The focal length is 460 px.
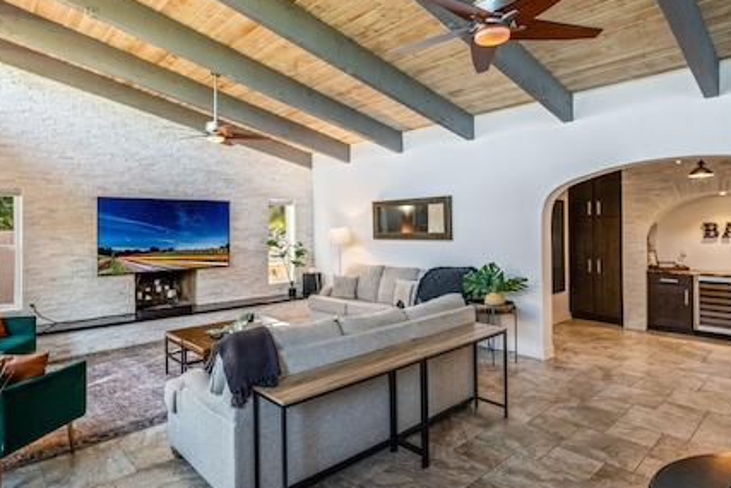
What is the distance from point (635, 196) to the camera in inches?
273

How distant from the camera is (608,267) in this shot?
24.2 feet

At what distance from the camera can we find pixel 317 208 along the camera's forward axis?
8.73 meters

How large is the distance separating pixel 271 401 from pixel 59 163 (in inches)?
207

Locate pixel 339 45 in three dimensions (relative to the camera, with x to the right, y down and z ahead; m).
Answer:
(-0.25, -1.87, 4.24)

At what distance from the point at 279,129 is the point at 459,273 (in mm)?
3322

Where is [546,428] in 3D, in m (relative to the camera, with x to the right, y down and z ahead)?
(1.40, 1.43, 3.76)

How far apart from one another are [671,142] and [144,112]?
255 inches

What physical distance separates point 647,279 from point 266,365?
6.48m

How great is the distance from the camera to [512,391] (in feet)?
15.0

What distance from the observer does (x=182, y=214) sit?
6.83 m

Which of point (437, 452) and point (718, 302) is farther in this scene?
point (718, 302)

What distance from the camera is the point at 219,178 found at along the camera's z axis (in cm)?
737

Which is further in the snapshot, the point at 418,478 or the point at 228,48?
the point at 228,48

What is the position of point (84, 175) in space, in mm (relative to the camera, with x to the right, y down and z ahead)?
(-3790, -929, 6000)

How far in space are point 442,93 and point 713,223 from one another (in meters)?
4.61

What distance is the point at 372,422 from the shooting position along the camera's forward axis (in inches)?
126

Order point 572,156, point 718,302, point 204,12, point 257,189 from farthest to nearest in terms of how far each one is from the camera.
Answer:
1. point 257,189
2. point 718,302
3. point 572,156
4. point 204,12

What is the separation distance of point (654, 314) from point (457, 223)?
3230mm

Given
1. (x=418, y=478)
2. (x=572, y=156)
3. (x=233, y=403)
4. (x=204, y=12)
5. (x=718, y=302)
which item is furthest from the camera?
(x=718, y=302)

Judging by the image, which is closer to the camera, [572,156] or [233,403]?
[233,403]

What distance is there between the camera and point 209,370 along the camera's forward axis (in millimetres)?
2873

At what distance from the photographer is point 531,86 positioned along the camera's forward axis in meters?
4.57
